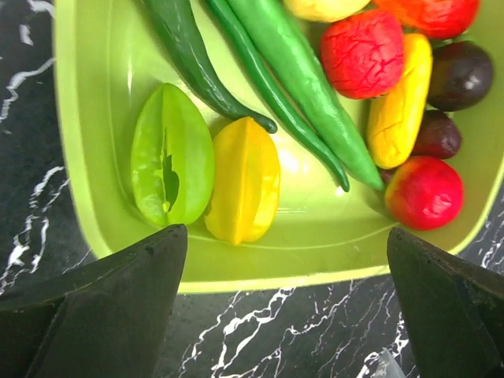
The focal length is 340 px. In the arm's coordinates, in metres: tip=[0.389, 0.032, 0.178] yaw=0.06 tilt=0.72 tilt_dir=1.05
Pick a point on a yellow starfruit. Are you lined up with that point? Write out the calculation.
Yellow starfruit: at (245, 179)
Where the gripper would land, going straight down: (218, 176)
Offset right in the image ~ 0.016 m
Offset up in the image ~ -0.001 m
Image right, in the arm's axes = (cos(yaw), sin(yaw)) = (cos(0.06), sin(0.06)) = (0.998, 0.060)
Image up, in the arm's axes = (-sin(yaw), cos(yaw)) = (-0.060, 0.998)
Move = offset right * image right + offset up * image up = 0.016 * (0.998, 0.060) + (-0.001) * (-0.060, 0.998) = (0.016, 0.000) m
Target = tip + move = (0.389, 0.032) + (0.016, 0.000) = (0.405, 0.032) m
Length of the move = sqrt(0.016**2 + 0.000**2) = 0.016 m
Lined up (within 0.02 m)? 0.016 < 0.02, so yes
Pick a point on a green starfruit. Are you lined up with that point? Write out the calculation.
Green starfruit: at (173, 153)
Where the gripper would land, going straight down: (218, 176)
Offset right in the image ~ -0.031 m
Offset up in the image ~ 0.020 m
Image right, in the arm's axes = (cos(yaw), sin(yaw)) = (cos(0.06), sin(0.06)) = (0.998, 0.060)
Image up, in the arm's axes = (-sin(yaw), cos(yaw)) = (-0.060, 0.998)
Move = offset right * image right + offset up * image up = -0.031 * (0.998, 0.060) + 0.020 * (-0.060, 0.998) = (-0.032, 0.018) m
Target = tip + move = (0.389, 0.032) + (-0.032, 0.018) = (0.357, 0.050) m
Length of the move = sqrt((-0.032)**2 + 0.018**2) = 0.037 m
Lined up (within 0.02 m)? 0.037 >= 0.02, so no
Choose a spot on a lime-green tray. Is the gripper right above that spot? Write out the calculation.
Lime-green tray: at (96, 94)
Where the gripper would land, going straight down: (218, 176)
Offset right in the image ~ -0.070 m
Offset up in the image ~ 0.057 m
Image right, in the arm's axes = (cos(yaw), sin(yaw)) = (cos(0.06), sin(0.06)) = (0.998, 0.060)
Image up, in the arm's axes = (-sin(yaw), cos(yaw)) = (-0.060, 0.998)
Move = offset right * image right + offset up * image up = -0.070 * (0.998, 0.060) + 0.057 * (-0.060, 0.998) = (-0.073, 0.053) m
Target = tip + move = (0.389, 0.032) + (-0.073, 0.053) = (0.316, 0.085) m
Length of the move = sqrt((-0.073)**2 + 0.053**2) = 0.090 m
Lined up (within 0.02 m)? 0.090 >= 0.02, so no
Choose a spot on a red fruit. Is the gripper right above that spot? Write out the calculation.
Red fruit: at (424, 192)
Where the gripper would land, going straight down: (218, 176)
Offset right in the image ~ 0.182 m
Offset up in the image ~ -0.029 m
Image right, in the arm's axes = (cos(yaw), sin(yaw)) = (cos(0.06), sin(0.06)) = (0.998, 0.060)
Image up, in the arm's axes = (-sin(yaw), cos(yaw)) = (-0.060, 0.998)
Move = offset right * image right + offset up * image up = 0.182 * (0.998, 0.060) + (-0.029) * (-0.060, 0.998) = (0.183, -0.018) m
Target = tip + move = (0.389, 0.032) + (0.183, -0.018) = (0.572, 0.014) m
Length of the move = sqrt(0.183**2 + (-0.018)**2) = 0.184 m
Lined up (within 0.02 m)? 0.184 >= 0.02, so no
